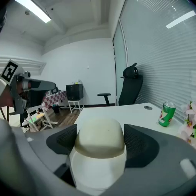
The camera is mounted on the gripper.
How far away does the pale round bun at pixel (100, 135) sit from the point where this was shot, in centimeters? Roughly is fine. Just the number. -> 6
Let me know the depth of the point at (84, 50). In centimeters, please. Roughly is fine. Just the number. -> 158
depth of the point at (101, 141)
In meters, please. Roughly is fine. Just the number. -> 0.06
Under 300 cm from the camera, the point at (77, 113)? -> Yes.
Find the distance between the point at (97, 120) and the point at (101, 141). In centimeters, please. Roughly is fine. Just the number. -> 3
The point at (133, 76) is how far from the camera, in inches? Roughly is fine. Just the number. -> 21
